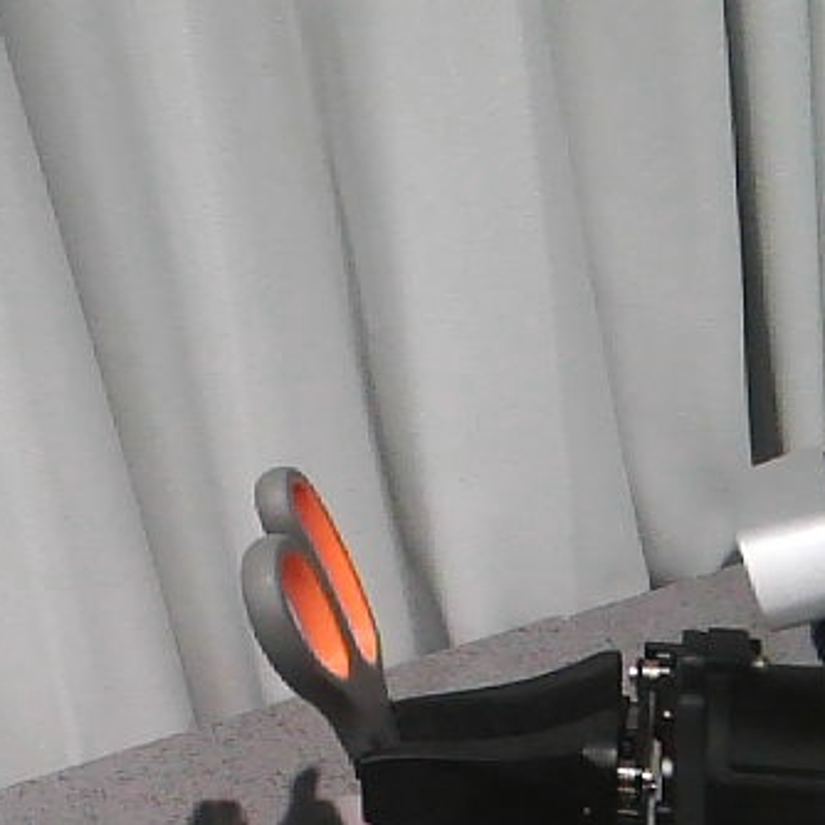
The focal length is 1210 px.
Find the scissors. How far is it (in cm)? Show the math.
Position in the image: (307, 603)
Edges: (256, 486), (369, 750)
Span in pixels = √((369 - 256)² + (750 - 486)²) = 287 px
Real span ≈ 7.8 cm
Distance = focal length · real span / span in pixels = 1210 · 7.8 / 287 = 32.9 cm
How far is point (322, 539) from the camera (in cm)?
34.5
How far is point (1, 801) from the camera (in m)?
0.619
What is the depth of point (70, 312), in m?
0.552
